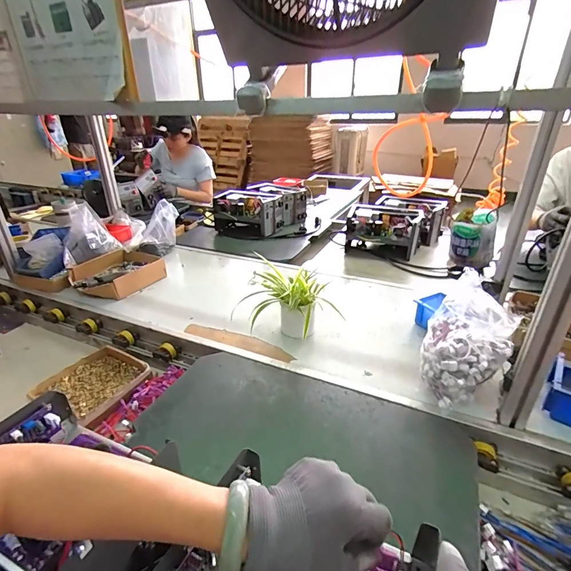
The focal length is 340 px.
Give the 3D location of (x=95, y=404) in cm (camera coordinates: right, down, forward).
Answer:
(-42.8, 26.7, 77.3)

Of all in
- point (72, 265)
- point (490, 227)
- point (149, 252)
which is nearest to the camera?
point (490, 227)

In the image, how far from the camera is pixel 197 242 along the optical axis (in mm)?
1625

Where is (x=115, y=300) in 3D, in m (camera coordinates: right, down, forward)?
(-0.558, 0.048, 1.131)

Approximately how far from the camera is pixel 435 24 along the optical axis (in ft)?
1.357

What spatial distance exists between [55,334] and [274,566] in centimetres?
107.6

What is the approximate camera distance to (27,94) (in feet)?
2.685

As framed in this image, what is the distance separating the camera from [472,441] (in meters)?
0.620

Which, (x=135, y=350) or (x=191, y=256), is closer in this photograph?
(x=135, y=350)

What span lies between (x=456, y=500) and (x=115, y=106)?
3.257ft

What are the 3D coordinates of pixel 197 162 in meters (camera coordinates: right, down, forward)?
(-0.564, -0.787, 2.195)

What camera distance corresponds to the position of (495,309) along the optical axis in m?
0.686

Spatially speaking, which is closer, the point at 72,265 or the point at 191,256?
the point at 72,265

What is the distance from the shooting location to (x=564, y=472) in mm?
590

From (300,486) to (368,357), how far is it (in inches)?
21.53

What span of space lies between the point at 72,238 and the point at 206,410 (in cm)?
99.0

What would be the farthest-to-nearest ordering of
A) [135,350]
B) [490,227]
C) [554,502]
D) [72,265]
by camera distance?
[72,265] > [135,350] > [554,502] > [490,227]

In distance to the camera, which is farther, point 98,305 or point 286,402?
point 98,305

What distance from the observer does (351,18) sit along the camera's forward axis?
0.435 m

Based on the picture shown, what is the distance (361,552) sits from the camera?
28.3 cm

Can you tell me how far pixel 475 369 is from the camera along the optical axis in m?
0.636

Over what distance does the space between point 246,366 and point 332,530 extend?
55.0cm

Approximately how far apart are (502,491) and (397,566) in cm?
43.6
